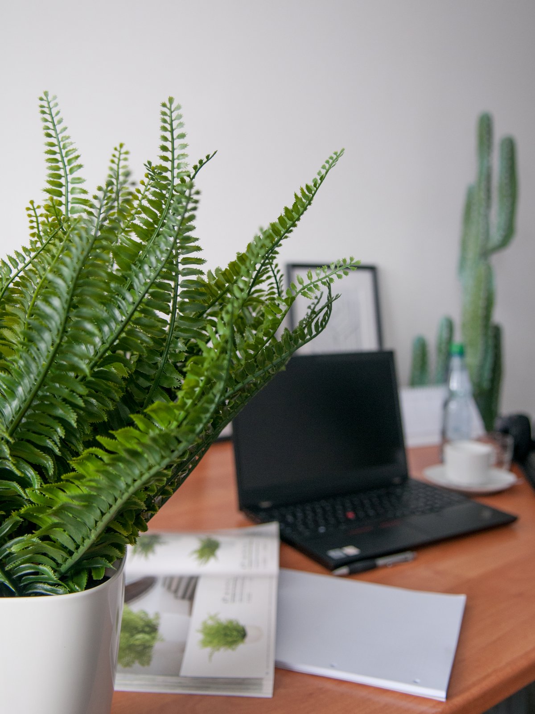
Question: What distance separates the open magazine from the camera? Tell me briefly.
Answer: The open magazine has a depth from the camera of 94 centimetres.

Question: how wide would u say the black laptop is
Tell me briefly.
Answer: The black laptop is approximately 33 centimetres in width.

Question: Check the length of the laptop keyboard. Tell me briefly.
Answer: In the real world, the longest dimension of the laptop keyboard is about 28 centimetres.

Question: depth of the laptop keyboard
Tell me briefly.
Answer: Relative to the camera, the laptop keyboard sits at a depth of 121 centimetres.

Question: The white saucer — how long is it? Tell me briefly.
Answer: The true length of the white saucer, not its pixel size, is 14 centimetres.

